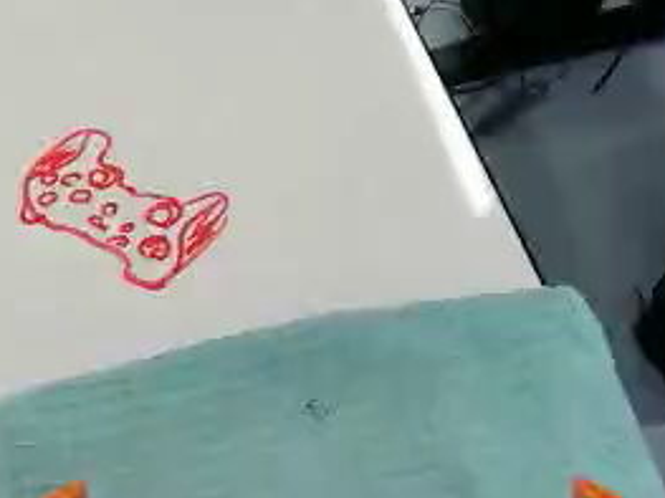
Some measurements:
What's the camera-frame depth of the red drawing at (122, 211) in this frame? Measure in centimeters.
Approximately 28.7 centimeters.

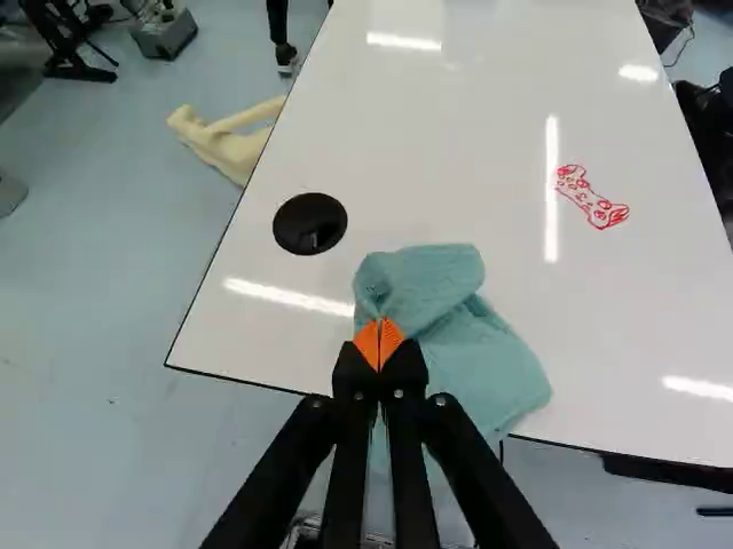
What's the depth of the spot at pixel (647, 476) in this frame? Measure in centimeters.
Approximately 83.4 centimeters.

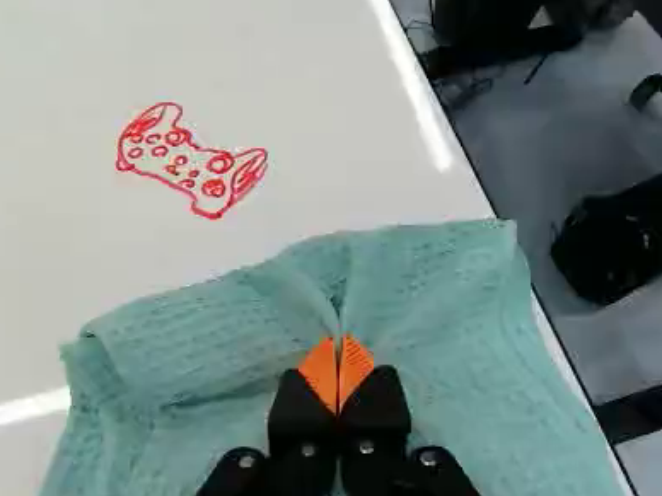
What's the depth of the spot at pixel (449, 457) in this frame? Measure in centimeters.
Approximately 11.8 centimeters.

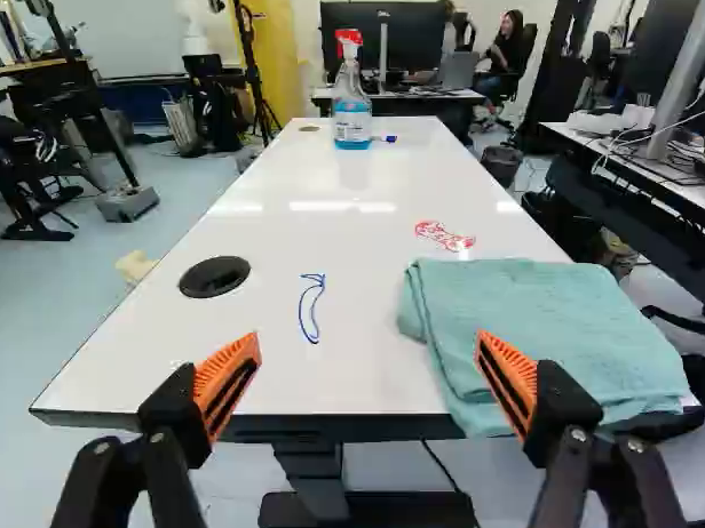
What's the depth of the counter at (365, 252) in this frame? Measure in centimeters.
Approximately 41.1 centimeters.

